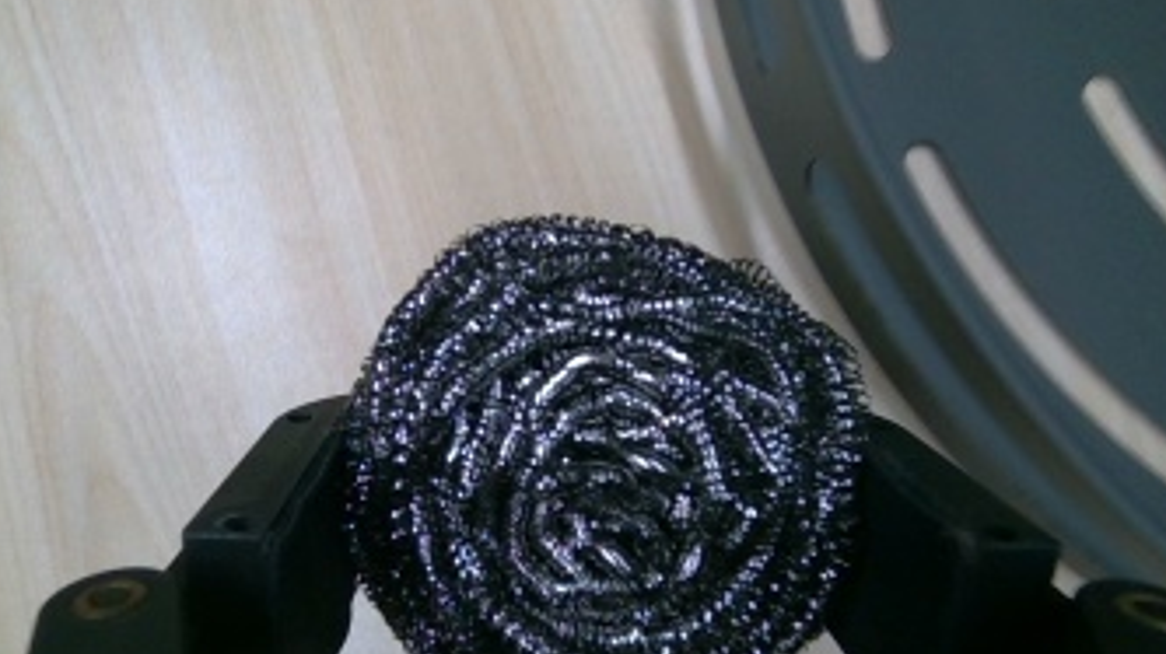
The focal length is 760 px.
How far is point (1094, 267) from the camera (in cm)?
16.2
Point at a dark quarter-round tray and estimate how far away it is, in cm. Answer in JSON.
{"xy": [996, 113], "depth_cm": 16.4}
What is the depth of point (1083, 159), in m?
0.163
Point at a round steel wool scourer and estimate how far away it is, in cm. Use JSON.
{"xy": [604, 428], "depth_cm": 6.4}
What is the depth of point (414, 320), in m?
0.072
